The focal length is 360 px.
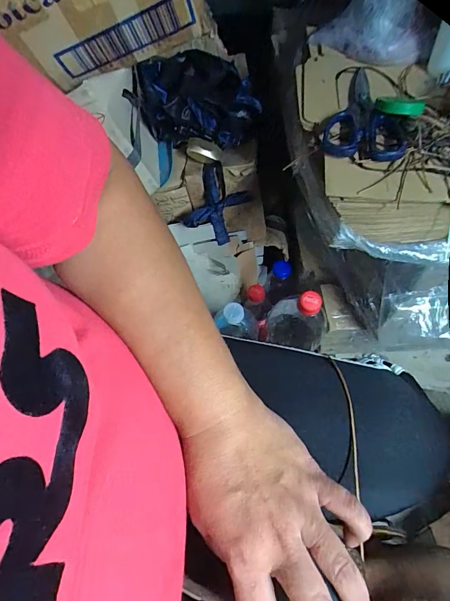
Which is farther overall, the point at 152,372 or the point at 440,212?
the point at 440,212

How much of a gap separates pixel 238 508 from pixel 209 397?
6.6cm

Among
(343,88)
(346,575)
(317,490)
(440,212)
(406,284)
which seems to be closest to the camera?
(346,575)

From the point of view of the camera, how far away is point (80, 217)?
0.683 feet

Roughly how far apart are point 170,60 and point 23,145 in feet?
1.203

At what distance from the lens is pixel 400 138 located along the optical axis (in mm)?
375

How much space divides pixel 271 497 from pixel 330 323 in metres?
0.379

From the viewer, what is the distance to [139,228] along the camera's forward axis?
24.5 centimetres

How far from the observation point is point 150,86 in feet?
1.538

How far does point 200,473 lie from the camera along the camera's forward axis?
0.225m

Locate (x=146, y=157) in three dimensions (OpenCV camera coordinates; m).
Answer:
(-0.123, -0.225, 0.560)

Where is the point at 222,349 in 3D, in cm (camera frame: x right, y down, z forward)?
(-0.2, 3.4, 24.5)

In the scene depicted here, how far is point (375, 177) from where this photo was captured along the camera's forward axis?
1.190 ft

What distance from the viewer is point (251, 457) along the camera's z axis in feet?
0.740

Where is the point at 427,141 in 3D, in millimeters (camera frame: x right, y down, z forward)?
(213, -167, 374)

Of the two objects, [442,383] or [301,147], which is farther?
[442,383]

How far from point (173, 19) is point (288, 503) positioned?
0.475 m

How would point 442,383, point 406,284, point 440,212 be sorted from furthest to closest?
point 442,383, point 406,284, point 440,212

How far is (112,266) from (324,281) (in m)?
0.437

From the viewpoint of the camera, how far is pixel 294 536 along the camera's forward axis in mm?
204

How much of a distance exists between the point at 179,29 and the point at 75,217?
321mm

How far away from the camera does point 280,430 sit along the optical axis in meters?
0.244

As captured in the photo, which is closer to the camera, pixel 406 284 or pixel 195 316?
pixel 195 316
